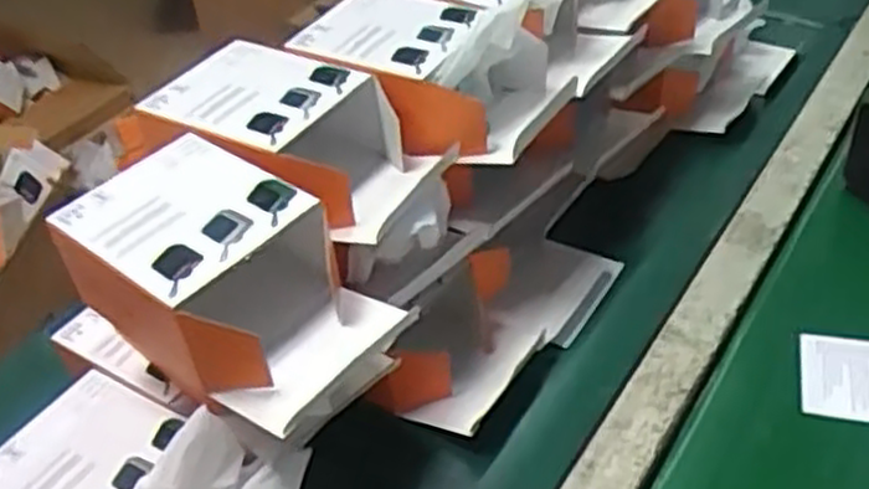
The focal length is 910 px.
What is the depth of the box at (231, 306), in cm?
46.7
